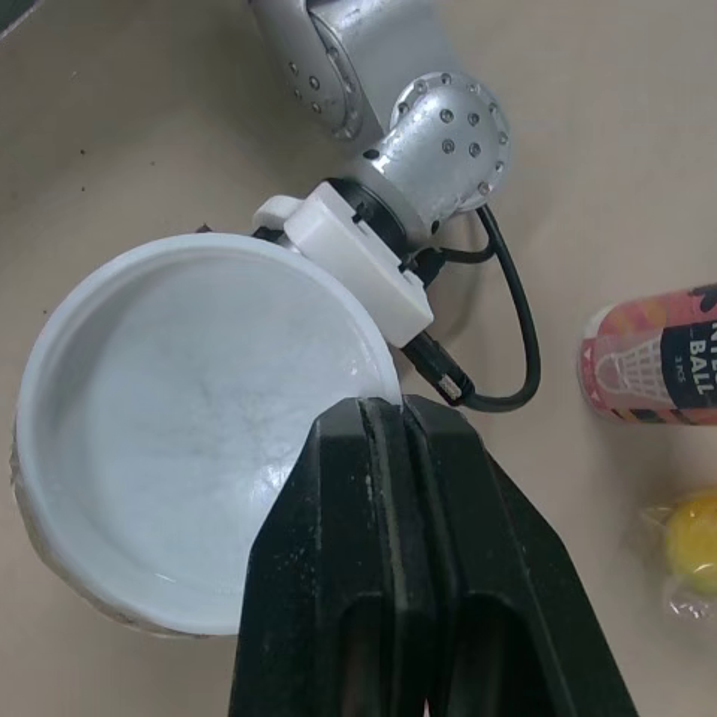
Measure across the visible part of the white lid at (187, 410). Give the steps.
True size ≈ 6.4 cm
Edges: (71, 575), (297, 256)
Apparent size = √((297 − 71)² + (575 − 256)²) = 391 px
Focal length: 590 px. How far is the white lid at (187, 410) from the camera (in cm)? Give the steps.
Depth = focal length × true size ÷ apparent size = 590 × 6.4 ÷ 391 = 9.7 cm
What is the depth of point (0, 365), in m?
0.22
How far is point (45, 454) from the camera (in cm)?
9.5
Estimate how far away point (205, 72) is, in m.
0.26
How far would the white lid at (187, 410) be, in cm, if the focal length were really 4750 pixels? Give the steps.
Depth = focal length × true size ÷ apparent size = 4750 × 6.4 ÷ 391 = 77.7 cm
